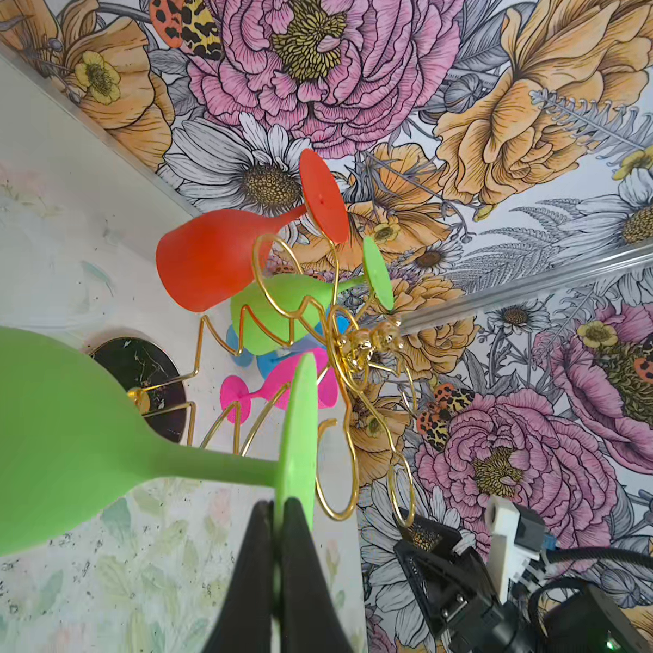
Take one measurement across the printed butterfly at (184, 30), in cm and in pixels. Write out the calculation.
Real size ≈ 7.6 cm
Edge pixels: (156, 30), (218, 30)
Apparent size = 218 − 156 = 62 px
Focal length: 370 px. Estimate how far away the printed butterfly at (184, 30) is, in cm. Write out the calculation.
Depth = focal length × real size ÷ apparent size = 370 × 7.6 ÷ 62 = 45.4 cm
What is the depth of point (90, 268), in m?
0.453
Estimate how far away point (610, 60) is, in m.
0.484
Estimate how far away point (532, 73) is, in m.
0.495
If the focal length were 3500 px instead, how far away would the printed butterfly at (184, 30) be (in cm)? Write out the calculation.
Depth = focal length × real size ÷ apparent size = 3500 × 7.6 ÷ 62 = 429.0 cm
